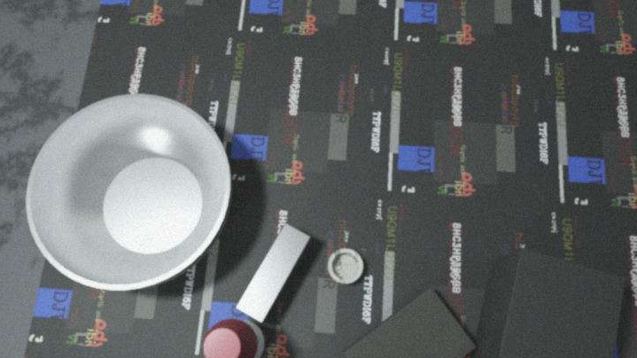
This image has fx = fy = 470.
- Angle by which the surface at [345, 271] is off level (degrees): 0
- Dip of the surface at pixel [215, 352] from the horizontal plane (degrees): 0
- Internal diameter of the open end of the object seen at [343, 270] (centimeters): 2.9
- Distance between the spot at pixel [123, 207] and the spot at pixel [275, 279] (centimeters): 19.2
